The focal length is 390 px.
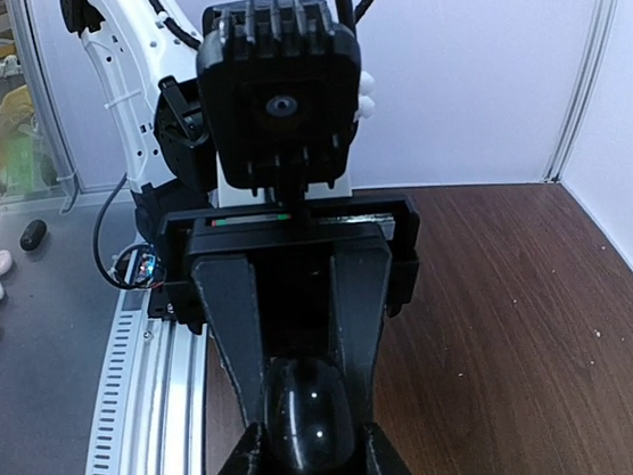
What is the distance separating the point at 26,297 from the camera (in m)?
0.46

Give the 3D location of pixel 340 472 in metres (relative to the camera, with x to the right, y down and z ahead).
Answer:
(0.005, 0.050, 0.071)

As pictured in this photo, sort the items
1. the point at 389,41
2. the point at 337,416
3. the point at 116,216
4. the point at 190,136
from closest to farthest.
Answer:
1. the point at 337,416
2. the point at 190,136
3. the point at 389,41
4. the point at 116,216

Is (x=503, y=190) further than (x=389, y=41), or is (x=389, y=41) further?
(x=503, y=190)

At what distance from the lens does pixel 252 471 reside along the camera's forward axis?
0.07 meters

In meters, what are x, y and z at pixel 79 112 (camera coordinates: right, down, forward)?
(-0.403, -0.213, 0.548)

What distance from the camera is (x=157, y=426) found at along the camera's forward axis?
0.35 metres

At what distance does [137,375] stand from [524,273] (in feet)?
1.78

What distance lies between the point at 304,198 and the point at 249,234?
2.7 centimetres

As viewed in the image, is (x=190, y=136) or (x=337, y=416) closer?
(x=337, y=416)

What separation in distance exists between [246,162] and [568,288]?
1.891 ft

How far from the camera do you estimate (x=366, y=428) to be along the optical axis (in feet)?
0.28

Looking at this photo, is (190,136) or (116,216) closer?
(190,136)

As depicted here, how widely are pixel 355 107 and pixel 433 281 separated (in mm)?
458

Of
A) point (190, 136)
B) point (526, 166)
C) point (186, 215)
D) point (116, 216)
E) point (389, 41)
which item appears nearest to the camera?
point (186, 215)

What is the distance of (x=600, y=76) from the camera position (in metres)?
0.58

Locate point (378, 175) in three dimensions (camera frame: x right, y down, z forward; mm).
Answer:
(119, -118, 731)

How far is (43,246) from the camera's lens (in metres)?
0.54

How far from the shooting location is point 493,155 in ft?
2.40

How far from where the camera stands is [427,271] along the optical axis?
0.53 metres

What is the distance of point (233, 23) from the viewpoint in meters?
0.07

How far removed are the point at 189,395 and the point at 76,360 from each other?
158 mm

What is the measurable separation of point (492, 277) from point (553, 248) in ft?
0.51
